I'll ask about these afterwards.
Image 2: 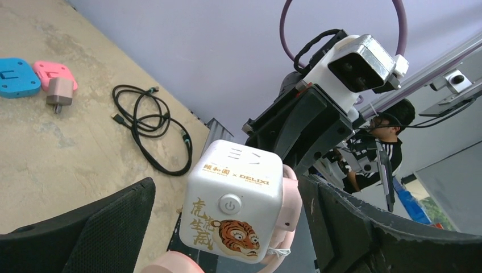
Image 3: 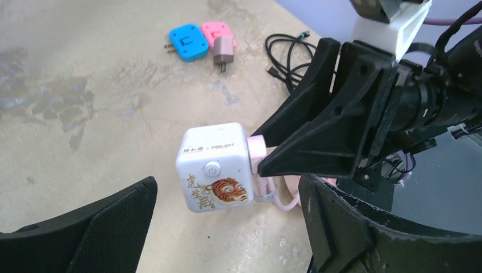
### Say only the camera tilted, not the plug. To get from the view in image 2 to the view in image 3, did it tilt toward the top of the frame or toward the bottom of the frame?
toward the bottom of the frame

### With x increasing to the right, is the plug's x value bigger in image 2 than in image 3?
no

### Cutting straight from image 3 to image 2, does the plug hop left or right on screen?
left

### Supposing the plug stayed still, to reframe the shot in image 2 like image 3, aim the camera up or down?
down

